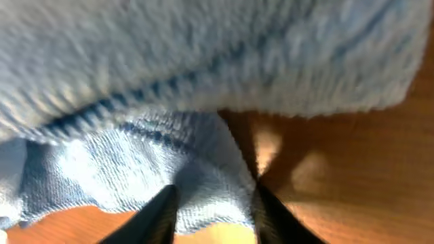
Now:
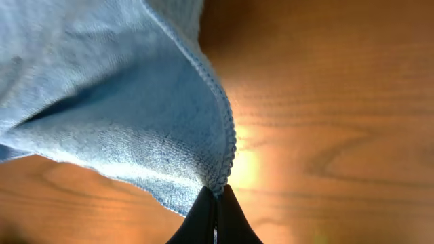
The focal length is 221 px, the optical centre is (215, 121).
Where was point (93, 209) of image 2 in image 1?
out of view
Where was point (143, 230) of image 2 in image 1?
out of view
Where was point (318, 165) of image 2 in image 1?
out of view
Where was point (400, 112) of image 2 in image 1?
out of view
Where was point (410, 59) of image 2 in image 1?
out of view
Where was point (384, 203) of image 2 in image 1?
out of view
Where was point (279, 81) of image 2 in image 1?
out of view
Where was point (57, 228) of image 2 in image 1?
out of view
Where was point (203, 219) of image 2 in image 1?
on the gripper
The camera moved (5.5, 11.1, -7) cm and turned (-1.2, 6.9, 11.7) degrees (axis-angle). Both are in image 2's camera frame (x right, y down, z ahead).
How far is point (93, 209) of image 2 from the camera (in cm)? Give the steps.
In image 1: out of view, so can't triangulate
Depth ≈ 28.7 cm
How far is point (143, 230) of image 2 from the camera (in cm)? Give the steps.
In image 1: out of view, so can't triangulate
Depth ≈ 28.9 cm
